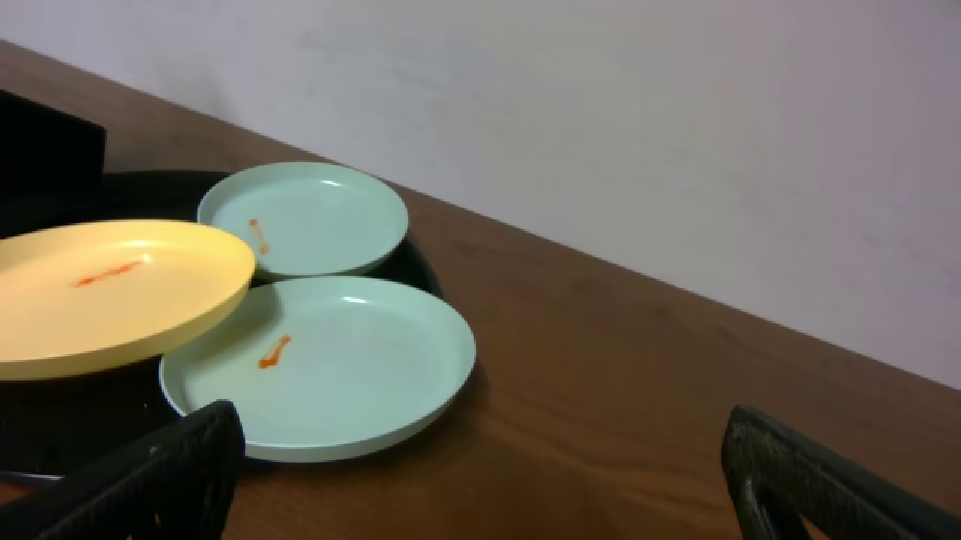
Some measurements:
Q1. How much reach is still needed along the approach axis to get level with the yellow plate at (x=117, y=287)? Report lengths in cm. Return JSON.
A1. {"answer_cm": 21.9}

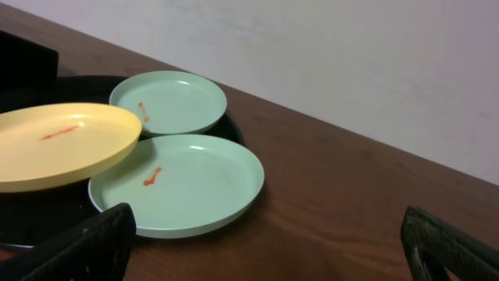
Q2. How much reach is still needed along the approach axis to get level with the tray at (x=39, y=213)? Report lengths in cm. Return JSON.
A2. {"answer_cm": 12.8}

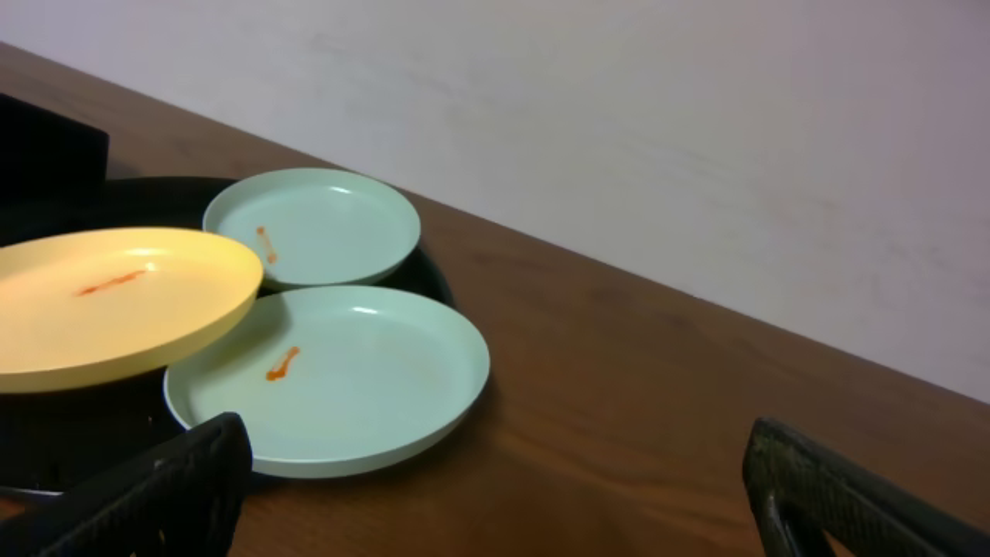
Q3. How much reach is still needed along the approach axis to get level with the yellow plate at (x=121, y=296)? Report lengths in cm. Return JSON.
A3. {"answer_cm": 22.0}

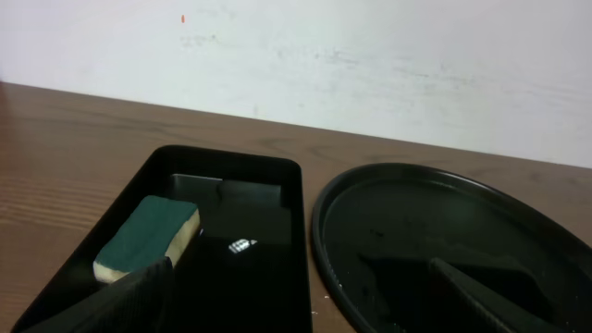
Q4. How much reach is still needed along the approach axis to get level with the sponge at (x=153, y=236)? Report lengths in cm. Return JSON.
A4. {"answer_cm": 14.6}

